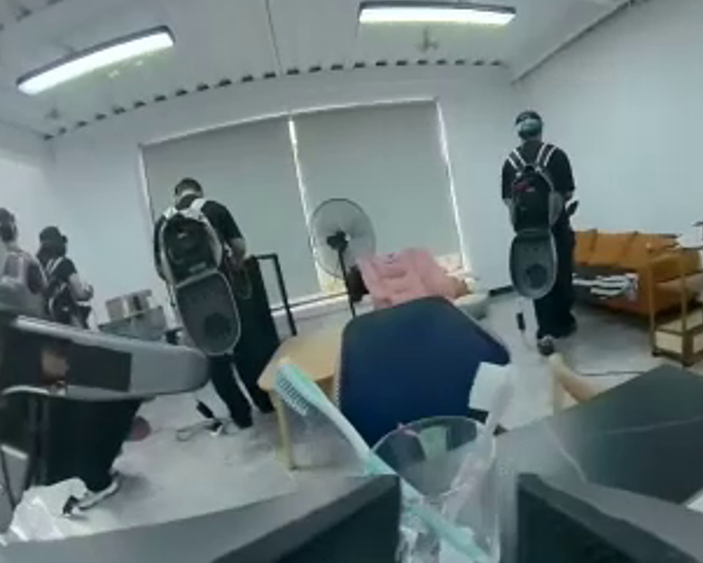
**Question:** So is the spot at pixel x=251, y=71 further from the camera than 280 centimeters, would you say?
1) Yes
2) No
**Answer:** 1) Yes

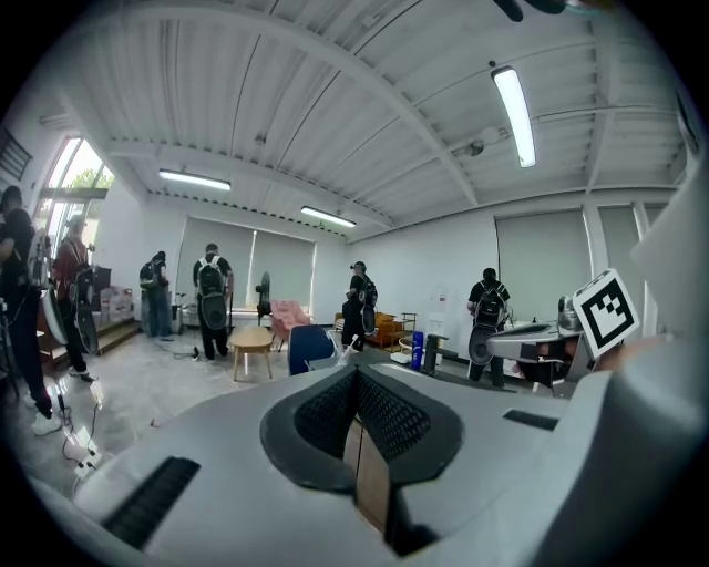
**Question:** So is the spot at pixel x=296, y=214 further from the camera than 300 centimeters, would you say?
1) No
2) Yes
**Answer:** 2) Yes

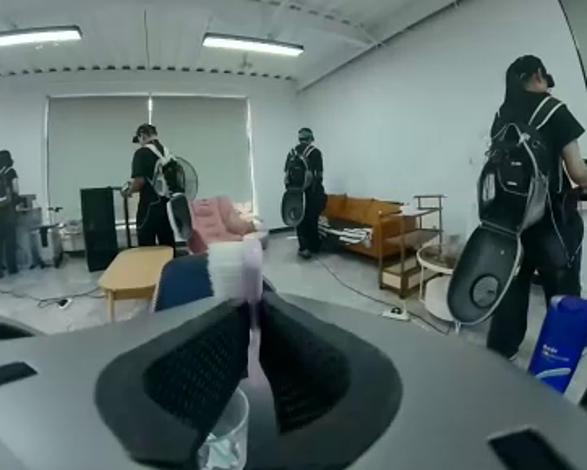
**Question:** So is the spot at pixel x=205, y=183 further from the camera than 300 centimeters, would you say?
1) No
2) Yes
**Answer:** 2) Yes

